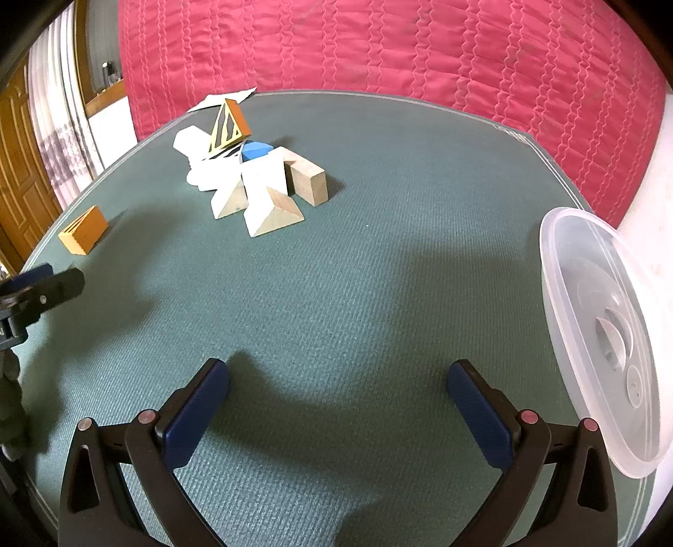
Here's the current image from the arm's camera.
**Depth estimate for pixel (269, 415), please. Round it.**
roughly 10 cm

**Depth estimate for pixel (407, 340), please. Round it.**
roughly 12 cm

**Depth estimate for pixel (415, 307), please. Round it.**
roughly 14 cm

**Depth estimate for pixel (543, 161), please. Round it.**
roughly 30 cm

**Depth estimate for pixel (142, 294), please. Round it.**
roughly 14 cm

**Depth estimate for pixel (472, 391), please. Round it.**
roughly 8 cm

